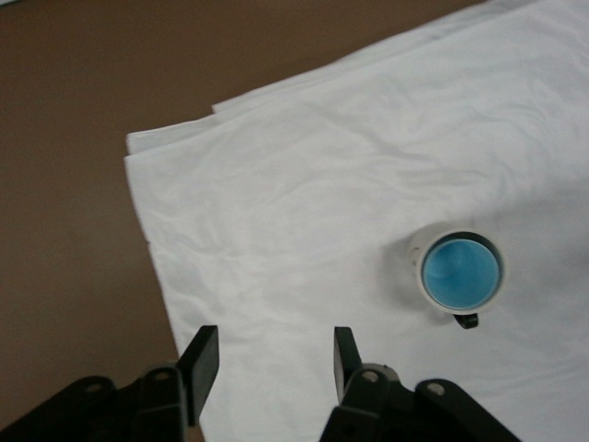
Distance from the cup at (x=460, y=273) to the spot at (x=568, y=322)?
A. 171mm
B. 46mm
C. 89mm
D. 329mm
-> A
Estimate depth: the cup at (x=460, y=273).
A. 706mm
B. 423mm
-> B
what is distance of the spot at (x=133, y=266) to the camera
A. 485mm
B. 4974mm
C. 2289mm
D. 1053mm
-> A
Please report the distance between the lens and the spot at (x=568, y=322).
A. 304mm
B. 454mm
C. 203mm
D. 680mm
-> B
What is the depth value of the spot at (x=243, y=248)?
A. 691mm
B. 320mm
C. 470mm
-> C
